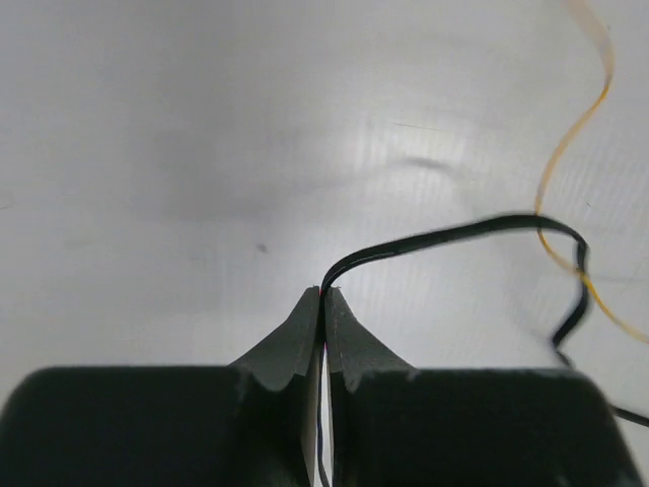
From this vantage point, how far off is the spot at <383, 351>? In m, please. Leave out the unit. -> 0.086
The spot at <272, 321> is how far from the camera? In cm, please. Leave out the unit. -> 21.0
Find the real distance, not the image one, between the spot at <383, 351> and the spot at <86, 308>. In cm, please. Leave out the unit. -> 17.6
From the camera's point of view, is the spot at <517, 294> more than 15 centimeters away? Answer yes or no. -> yes
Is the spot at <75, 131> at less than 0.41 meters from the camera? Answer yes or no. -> yes
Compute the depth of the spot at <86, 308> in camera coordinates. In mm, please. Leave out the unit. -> 200
